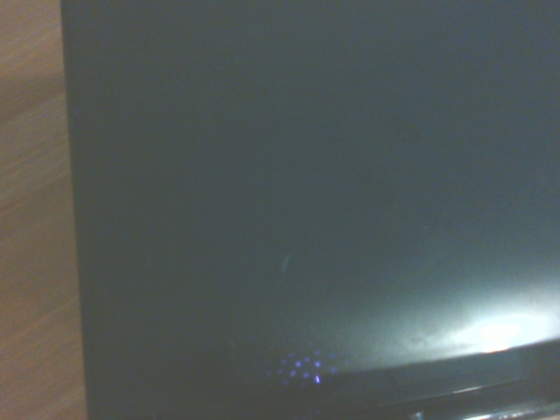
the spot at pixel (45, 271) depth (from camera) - 27.9 cm
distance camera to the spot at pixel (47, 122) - 30.1 cm
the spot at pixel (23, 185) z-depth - 29.0 cm
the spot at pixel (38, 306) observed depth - 27.5 cm
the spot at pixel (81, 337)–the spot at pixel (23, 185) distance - 8.9 cm
